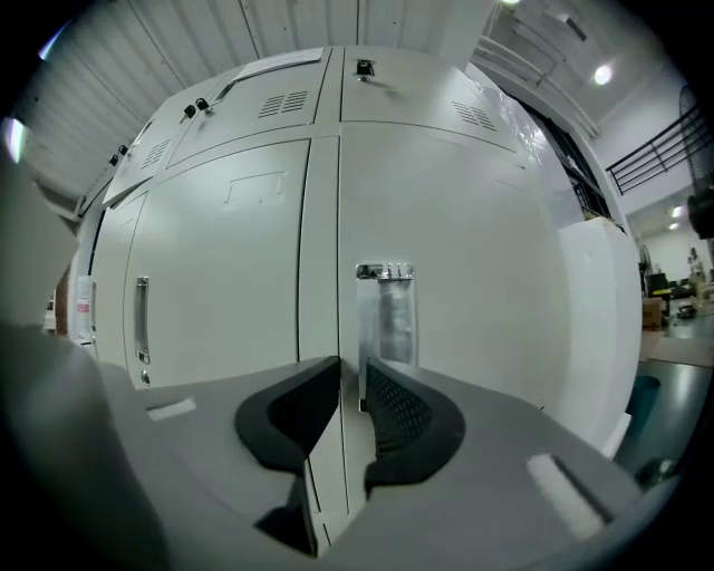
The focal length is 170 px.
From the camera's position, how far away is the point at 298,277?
12.3 centimetres

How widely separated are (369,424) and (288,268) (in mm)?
137

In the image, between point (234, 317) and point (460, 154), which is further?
point (460, 154)

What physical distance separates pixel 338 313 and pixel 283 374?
56 mm

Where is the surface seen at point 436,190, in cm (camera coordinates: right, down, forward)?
(7.3, -8.5, 13.6)

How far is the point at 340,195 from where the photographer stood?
133 mm

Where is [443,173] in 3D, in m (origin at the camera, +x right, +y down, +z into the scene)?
(0.085, -0.108, 0.140)

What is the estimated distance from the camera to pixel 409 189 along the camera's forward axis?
0.445 feet

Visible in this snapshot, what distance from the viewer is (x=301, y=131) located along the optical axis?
0.146 metres

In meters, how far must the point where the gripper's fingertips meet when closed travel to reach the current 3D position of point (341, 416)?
0.050

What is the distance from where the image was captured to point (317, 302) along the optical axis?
120mm

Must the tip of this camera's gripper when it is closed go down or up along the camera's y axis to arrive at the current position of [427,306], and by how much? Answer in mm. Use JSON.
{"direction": "up", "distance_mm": 35}

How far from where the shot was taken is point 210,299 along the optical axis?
0.118 metres

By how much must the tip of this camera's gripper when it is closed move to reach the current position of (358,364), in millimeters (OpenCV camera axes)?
(8, 6, 8)

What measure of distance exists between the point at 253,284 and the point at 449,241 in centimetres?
16.3

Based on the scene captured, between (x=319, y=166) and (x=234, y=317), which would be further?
(x=319, y=166)

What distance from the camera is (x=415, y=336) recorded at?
11.7 centimetres

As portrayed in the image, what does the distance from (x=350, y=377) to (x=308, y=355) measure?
0.114 ft

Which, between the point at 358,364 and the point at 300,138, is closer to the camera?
the point at 358,364

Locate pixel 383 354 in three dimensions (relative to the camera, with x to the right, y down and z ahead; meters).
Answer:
(0.018, 0.052, 0.115)

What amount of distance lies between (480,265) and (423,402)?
4.81 inches

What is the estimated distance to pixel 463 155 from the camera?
0.145 meters

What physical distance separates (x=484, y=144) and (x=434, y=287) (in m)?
0.215

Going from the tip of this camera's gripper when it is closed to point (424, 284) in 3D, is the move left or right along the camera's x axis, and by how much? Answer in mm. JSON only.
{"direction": "right", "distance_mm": 58}

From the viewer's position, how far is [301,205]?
131mm
